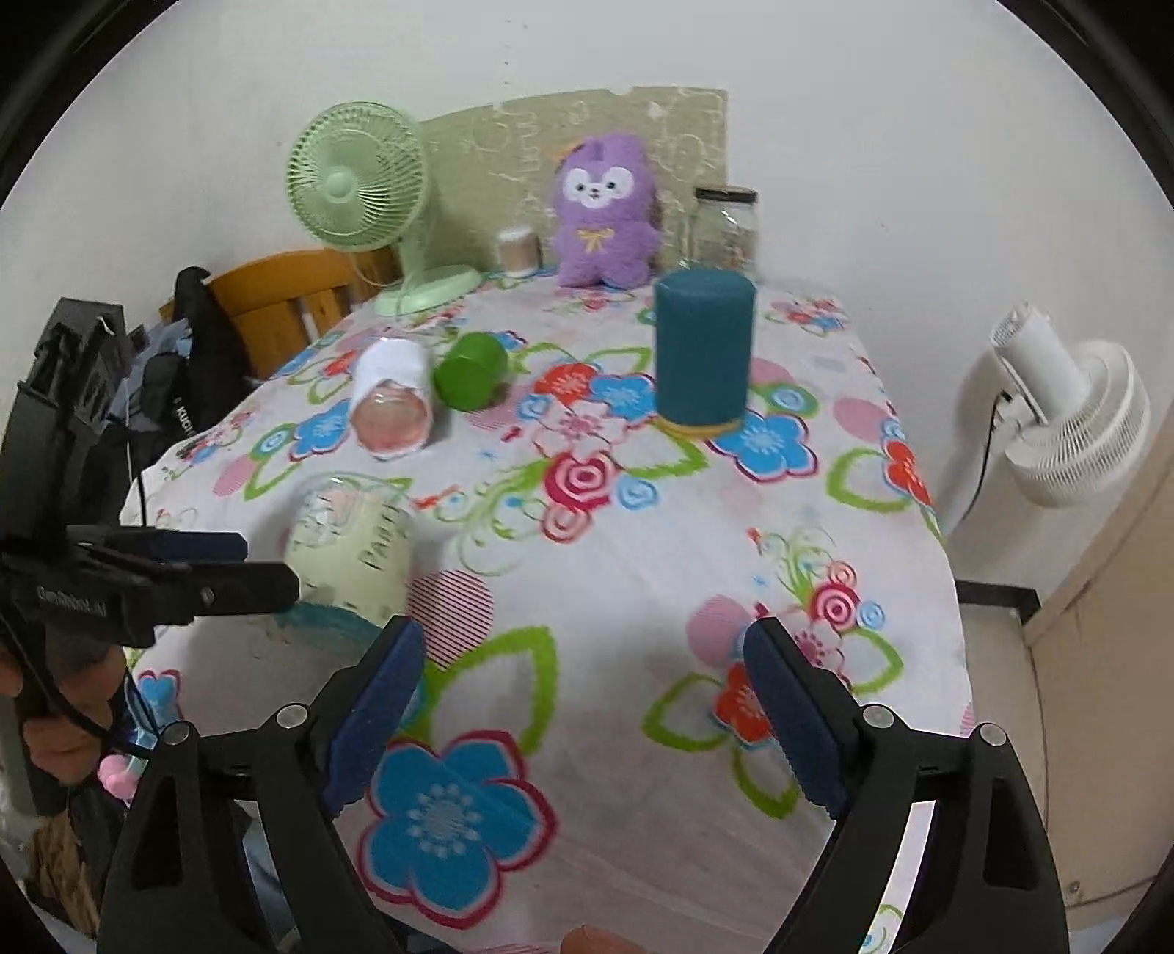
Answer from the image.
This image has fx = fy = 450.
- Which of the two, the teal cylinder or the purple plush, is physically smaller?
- The teal cylinder.
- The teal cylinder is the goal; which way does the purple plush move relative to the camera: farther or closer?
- Closer.
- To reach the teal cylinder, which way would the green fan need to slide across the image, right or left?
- Right.
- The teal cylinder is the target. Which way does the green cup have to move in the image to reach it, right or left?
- Right.
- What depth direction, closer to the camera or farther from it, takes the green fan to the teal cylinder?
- Closer.
